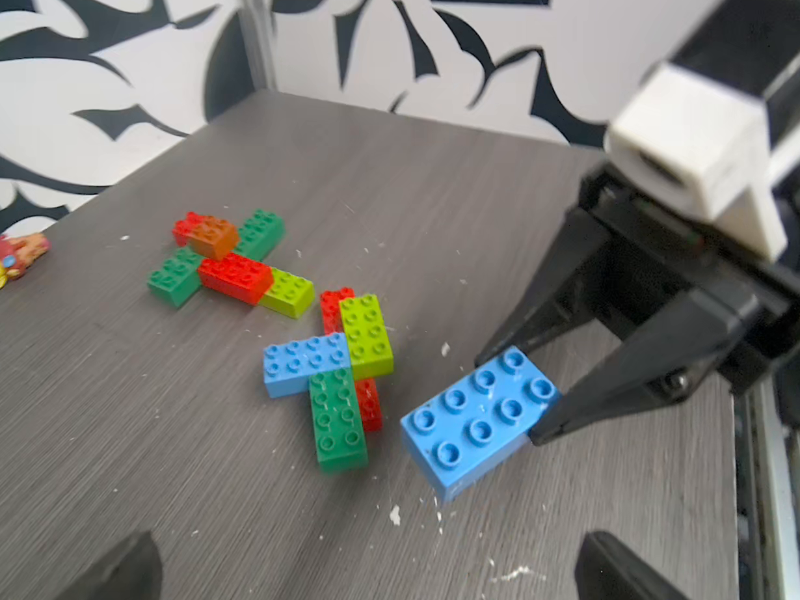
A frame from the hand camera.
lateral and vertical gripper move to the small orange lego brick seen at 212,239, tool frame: left: 13.7 centimeters, then down: 3.8 centimeters
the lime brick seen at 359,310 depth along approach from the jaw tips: 26.0 centimeters
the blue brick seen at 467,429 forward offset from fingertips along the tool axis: 7.8 centimeters
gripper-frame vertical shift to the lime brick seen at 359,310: down: 7.2 centimeters
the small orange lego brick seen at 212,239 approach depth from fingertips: 33.0 centimeters
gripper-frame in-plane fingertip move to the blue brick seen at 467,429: right: 4.5 centimeters, then down: 3.3 centimeters
